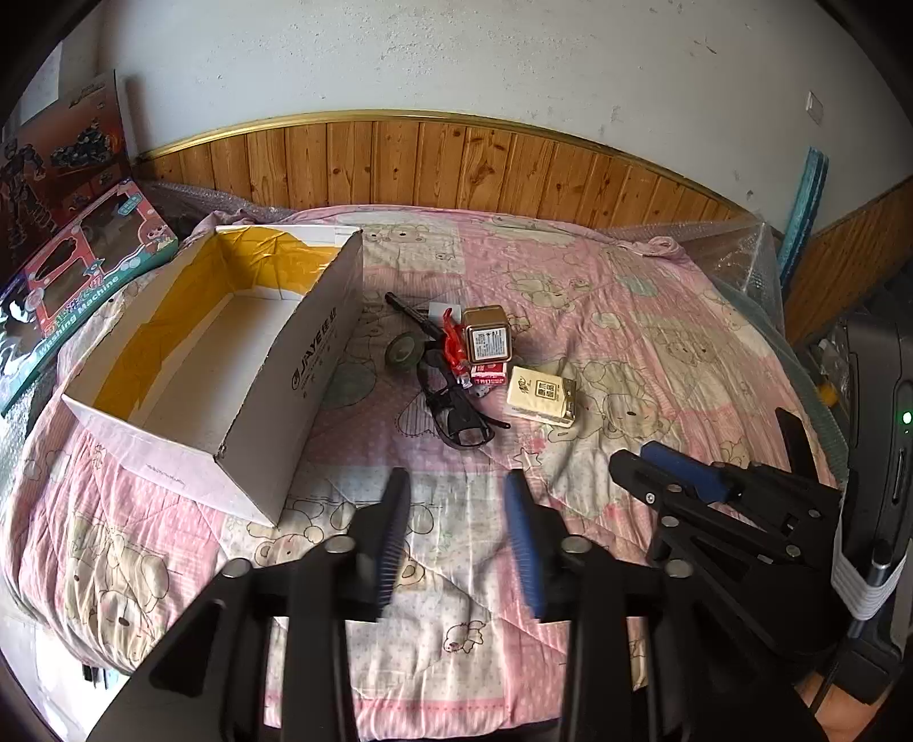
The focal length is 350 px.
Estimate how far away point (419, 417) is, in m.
0.341
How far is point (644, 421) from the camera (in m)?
0.370
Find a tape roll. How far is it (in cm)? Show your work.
Pixel: (404, 351)
Opposite edges: (397, 370), (410, 332)
Apparent span = √((410 - 397)² + (370 - 332)²) = 40 px
Actual span ≈ 4.6 cm
Distance = focal length · actual span / apparent span = 350 · 4.6 / 40 = 40.2 cm
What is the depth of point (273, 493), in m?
0.236
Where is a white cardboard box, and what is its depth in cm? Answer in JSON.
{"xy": [207, 382], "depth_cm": 32.9}
